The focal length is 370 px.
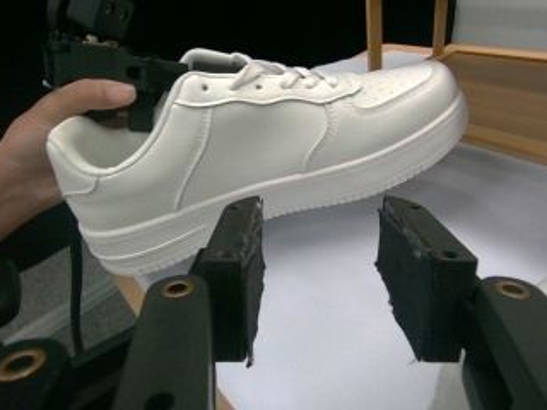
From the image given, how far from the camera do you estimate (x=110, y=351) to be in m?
0.067

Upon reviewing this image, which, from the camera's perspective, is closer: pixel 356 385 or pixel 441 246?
pixel 441 246

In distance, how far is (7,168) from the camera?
261 mm

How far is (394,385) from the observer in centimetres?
19.0

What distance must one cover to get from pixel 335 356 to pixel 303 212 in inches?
5.15

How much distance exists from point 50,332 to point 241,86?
3.746ft

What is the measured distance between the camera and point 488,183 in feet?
0.960

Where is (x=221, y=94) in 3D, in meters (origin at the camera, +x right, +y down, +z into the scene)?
(-0.030, -0.063, 0.215)

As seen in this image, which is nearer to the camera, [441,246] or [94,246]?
[441,246]

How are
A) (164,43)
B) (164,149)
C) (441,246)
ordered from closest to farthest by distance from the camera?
(441,246), (164,149), (164,43)

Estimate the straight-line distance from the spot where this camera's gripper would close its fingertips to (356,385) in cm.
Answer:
12.4

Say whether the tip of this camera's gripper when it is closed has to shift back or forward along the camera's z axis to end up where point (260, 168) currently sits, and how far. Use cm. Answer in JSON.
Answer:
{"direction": "forward", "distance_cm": 12.1}

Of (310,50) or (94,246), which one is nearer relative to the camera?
(94,246)

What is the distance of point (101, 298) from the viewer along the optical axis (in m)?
1.188

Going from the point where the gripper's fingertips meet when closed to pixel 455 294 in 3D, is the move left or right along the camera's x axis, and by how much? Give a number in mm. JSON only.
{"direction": "right", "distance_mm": 23}

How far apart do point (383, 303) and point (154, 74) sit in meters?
0.203

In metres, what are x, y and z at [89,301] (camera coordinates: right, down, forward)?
(-0.575, 0.304, 1.183)

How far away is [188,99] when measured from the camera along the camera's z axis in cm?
21.0

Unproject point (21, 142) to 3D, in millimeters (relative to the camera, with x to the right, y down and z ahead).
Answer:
(-167, -41, 252)

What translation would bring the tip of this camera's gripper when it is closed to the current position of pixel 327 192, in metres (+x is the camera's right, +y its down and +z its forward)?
(0.022, -0.017, 0.134)

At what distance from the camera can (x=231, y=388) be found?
0.208 meters

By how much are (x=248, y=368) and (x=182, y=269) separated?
0.348 feet

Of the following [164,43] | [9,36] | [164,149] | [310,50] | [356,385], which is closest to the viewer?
[356,385]

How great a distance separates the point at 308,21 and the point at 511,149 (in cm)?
110.9

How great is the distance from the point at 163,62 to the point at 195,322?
0.700 feet

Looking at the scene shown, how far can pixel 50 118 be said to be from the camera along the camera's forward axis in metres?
0.240

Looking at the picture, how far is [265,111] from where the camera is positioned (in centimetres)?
22.1
